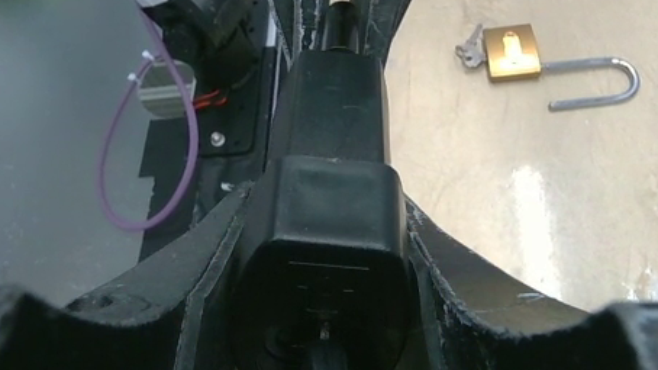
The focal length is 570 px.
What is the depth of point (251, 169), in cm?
53.5
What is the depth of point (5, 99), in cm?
65.7
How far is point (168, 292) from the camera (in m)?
0.078
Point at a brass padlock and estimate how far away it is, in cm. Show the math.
Pixel: (512, 52)
Opposite edges: (487, 57), (537, 49)
Size in pixels = √((537 - 487)² + (57 - 49)²) = 51 px
Real size ≈ 4.6 cm
Depth = focal length × real size / size in pixels = 570 × 4.6 / 51 = 51.4 cm
